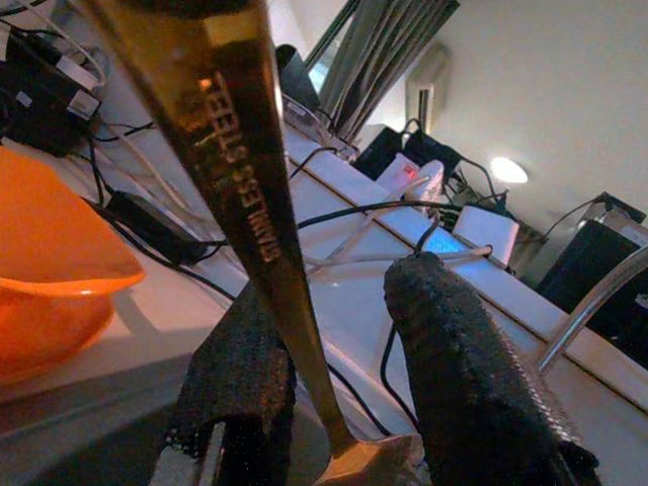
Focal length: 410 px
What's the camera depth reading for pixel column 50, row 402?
around 8 in
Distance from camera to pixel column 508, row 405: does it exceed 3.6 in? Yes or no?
no
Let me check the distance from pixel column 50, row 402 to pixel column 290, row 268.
around 8 in
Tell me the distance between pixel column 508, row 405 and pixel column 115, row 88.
around 28 in
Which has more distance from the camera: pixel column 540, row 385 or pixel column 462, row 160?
pixel column 462, row 160
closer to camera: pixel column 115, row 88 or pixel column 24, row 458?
pixel column 24, row 458
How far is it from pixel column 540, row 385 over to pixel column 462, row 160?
around 20 in
